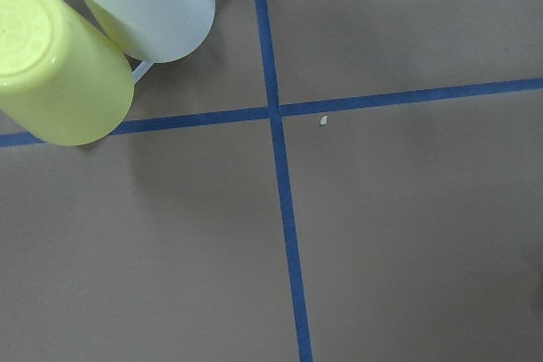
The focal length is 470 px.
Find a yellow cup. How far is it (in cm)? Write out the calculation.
Location: (61, 79)
Edge pixels: (4, 111), (82, 18)
Size in pixels = sqrt((82 - 4)^2 + (111 - 18)^2) = 121 px
True size ≈ 6.2 cm
Depth = focal length * true size / size in pixels = 470 * 6.2 / 121 = 24.1 cm
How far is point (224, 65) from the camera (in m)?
0.383
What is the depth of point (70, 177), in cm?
36.4
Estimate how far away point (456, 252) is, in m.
0.382
